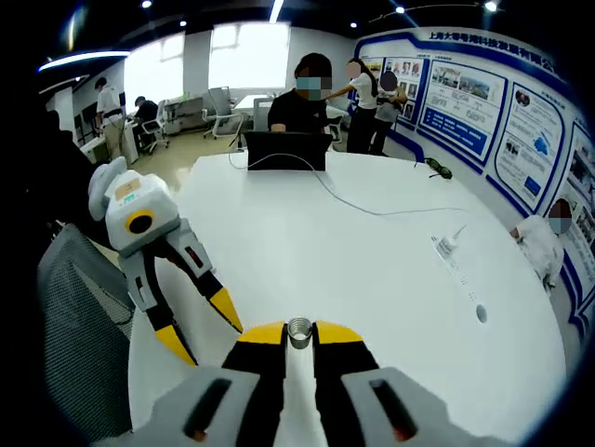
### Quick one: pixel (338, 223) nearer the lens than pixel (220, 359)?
Nope.

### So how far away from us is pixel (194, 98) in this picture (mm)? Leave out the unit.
2920

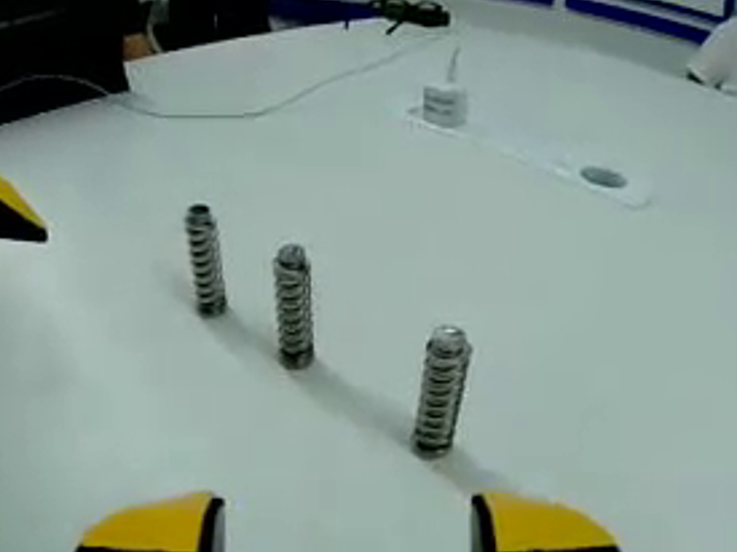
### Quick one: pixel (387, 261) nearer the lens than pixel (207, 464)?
Nope.

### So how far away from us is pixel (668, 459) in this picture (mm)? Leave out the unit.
209

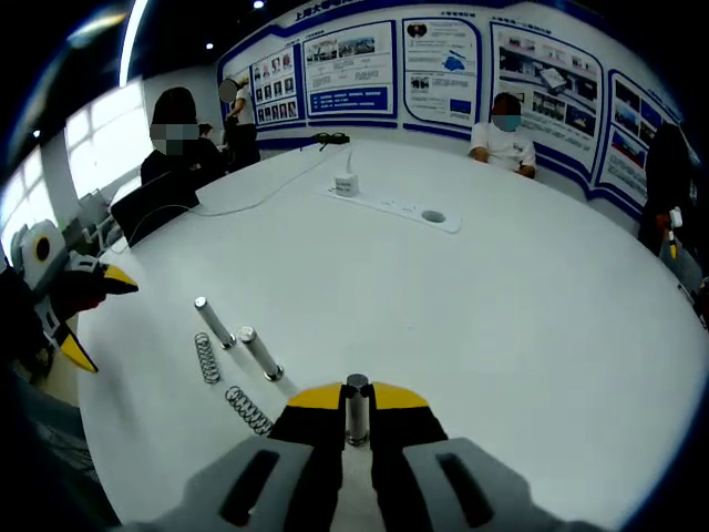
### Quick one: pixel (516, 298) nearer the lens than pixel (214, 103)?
Yep.

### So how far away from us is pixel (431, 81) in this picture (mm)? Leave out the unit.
1380

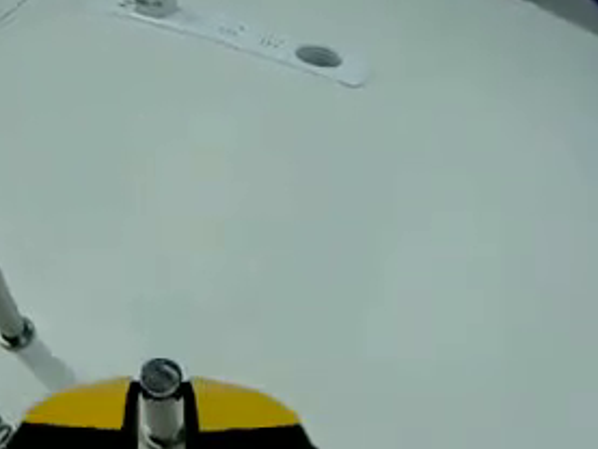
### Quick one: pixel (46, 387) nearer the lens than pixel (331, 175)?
Yep.

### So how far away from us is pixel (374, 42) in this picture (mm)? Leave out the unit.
423

